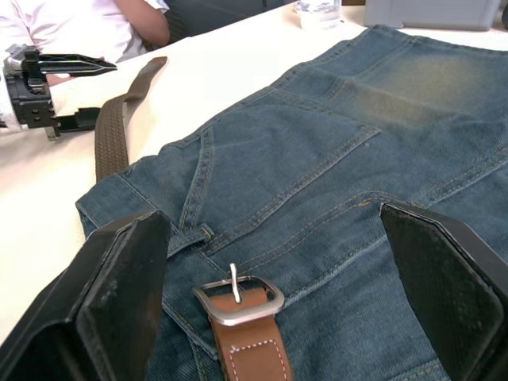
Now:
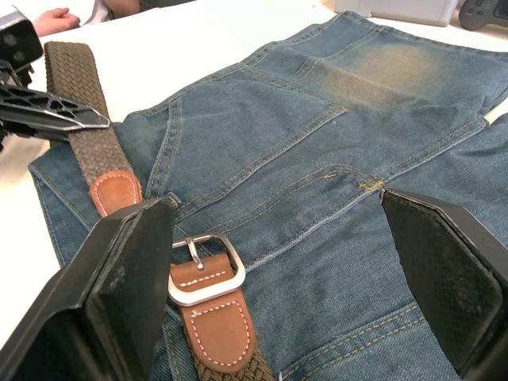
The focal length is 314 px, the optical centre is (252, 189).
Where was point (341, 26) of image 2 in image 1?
[371, 40]
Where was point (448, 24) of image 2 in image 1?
[489, 27]
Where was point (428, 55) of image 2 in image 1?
[467, 64]
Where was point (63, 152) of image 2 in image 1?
[104, 189]
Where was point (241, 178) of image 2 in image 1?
[273, 208]
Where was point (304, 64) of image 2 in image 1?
[334, 84]
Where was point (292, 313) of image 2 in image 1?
[328, 355]
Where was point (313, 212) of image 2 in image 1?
[347, 244]
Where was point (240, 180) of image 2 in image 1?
[271, 210]
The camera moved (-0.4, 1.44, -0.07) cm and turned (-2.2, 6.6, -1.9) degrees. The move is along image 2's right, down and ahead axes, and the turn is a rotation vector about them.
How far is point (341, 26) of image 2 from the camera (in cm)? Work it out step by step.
Same point in image 1: (371, 40)
Lens distortion: small
Without the rotation = (371, 40) rotated by (2.2, -6.6, 1.9) degrees = (338, 34)
Parallax in y = 34 - 26 = 8 px, too small to triangulate
Depth by eye ≈ 47.6 cm
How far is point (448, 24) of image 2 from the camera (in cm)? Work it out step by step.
Same point in image 1: (489, 27)
Lens distortion: too large to triangulate
Depth by eye ≈ 49.1 cm
